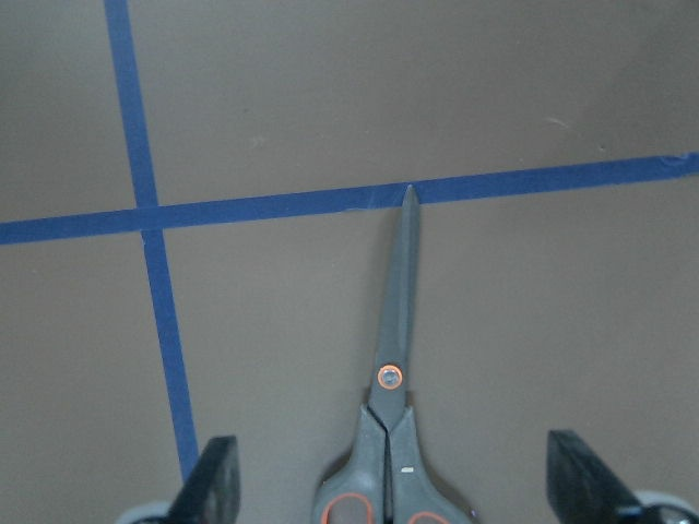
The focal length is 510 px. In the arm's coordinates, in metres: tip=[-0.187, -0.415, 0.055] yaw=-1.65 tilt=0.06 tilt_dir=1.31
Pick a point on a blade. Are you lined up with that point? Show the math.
Blade: at (387, 403)
Where the gripper would land: (388, 386)
Gap right in the picture ≈ 0.000 m
Gap up in the picture ≈ -0.009 m
Picture right, in the arm's axes = (cos(yaw), sin(yaw)) = (cos(-1.65), sin(-1.65)) = (-0.079, -0.997)
Picture up, in the arm's axes = (-sin(yaw), cos(yaw)) = (0.997, -0.079)
Move = gap right * picture right + gap up * picture up = 0.000 * (-0.079, -0.997) + (-0.009) * (0.997, -0.079) = (-0.009, 0.001) m
Goal = tip + move = (-0.187, -0.415) + (-0.009, 0.001) = (-0.196, -0.414) m
Length of the move = sqrt((-0.009)^2 + 0.001^2) = 0.009 m
Lined up (within 0.02 m)? 0.009 < 0.02, so yes
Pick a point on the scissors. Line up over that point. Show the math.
Scissors: at (382, 480)
Where the gripper would land: (388, 386)
Gap right in the picture ≈ -0.003 m
Gap up in the picture ≈ -0.044 m
Picture right, in the arm's axes = (cos(yaw), sin(yaw)) = (cos(-1.65), sin(-1.65)) = (-0.079, -0.997)
Picture up, in the arm's axes = (-sin(yaw), cos(yaw)) = (0.997, -0.079)
Move = gap right * picture right + gap up * picture up = -0.003 * (-0.079, -0.997) + (-0.044) * (0.997, -0.079) = (-0.044, 0.006) m
Goal = tip + move = (-0.187, -0.415) + (-0.044, 0.006) = (-0.231, -0.409) m
Length of the move = sqrt((-0.044)^2 + 0.006^2) = 0.044 m
Lined up before moving (within 0.02 m)? 0.044 >= 0.02, so no
